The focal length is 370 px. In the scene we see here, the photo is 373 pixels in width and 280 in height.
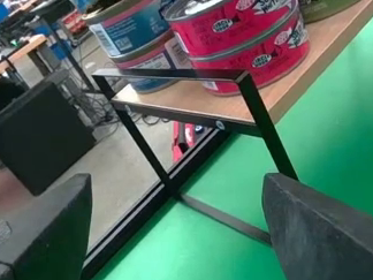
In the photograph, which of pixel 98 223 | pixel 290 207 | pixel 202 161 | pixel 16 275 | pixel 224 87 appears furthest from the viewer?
pixel 98 223

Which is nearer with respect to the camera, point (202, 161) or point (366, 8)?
point (366, 8)

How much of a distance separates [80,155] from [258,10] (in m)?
2.565

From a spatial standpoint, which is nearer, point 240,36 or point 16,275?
point 16,275

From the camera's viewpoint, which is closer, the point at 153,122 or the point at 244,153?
the point at 244,153

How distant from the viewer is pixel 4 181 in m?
3.018

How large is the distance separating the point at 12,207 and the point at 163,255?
8.284 ft

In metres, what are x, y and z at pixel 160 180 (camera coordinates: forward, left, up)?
(0.459, 0.033, -0.049)

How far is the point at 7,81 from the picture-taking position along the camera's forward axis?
279.3cm

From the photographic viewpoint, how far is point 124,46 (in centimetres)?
30.9

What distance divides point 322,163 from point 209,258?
148mm

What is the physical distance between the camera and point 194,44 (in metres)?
0.248

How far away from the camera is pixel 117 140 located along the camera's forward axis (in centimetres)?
263.2

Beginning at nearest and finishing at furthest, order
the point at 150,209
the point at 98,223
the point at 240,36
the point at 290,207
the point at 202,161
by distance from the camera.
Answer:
the point at 290,207 < the point at 240,36 < the point at 150,209 < the point at 202,161 < the point at 98,223

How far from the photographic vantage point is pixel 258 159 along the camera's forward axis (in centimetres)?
43.9

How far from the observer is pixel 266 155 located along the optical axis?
17.25 inches

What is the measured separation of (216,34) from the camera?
0.233 m

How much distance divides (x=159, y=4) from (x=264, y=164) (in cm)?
21.5

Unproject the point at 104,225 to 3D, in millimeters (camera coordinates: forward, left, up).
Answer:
(1932, 433, -444)

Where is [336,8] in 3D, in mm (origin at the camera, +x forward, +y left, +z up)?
(282, -109, 96)

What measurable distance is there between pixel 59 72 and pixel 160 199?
2425 millimetres

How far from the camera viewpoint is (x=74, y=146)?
261.4cm

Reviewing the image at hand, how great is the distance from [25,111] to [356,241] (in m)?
2.549
